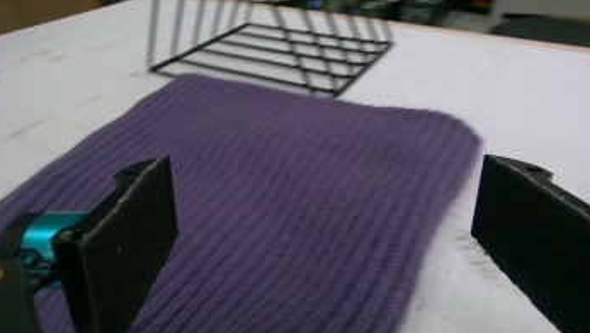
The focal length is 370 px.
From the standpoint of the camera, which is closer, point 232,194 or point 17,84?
point 232,194

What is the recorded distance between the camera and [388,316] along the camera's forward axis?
5.15 inches

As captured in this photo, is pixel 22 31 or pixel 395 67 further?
pixel 22 31

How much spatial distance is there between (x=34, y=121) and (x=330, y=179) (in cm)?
25.5

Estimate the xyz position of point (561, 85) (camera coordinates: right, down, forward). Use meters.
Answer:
(0.212, -0.064, 0.295)

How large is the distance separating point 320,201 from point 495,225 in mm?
87

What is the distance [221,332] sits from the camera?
0.130 m

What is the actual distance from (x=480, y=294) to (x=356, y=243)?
0.178 ft

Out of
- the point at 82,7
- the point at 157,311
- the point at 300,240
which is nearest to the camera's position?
the point at 157,311

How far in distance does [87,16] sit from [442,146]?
0.583 meters

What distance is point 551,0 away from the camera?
1.566 metres

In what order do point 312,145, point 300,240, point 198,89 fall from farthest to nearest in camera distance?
point 198,89 > point 312,145 > point 300,240

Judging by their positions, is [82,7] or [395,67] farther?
[82,7]

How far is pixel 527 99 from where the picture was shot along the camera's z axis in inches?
11.02

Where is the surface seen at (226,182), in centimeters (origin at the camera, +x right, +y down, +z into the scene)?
(-3.5, 0.8, 19.2)

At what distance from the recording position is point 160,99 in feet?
0.862

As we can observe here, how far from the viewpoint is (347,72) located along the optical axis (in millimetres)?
335

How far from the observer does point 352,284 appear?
14.0 cm

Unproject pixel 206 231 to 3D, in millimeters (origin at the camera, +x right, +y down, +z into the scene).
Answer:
(-39, 29, 164)

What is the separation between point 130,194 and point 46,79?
37.0 centimetres

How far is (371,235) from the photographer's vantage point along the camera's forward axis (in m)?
0.156

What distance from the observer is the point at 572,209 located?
0.073 meters

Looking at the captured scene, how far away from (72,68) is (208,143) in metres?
0.261
